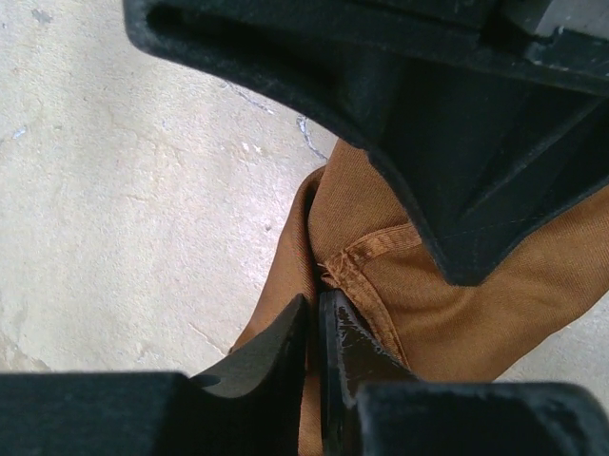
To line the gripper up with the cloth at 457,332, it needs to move 0.05 m to the right.
